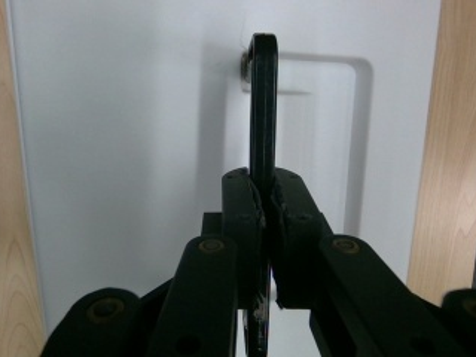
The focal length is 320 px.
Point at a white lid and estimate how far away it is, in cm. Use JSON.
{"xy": [133, 134], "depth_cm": 27.5}
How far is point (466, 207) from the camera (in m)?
0.351
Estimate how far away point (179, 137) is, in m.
0.283
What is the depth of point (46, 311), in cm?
28.3
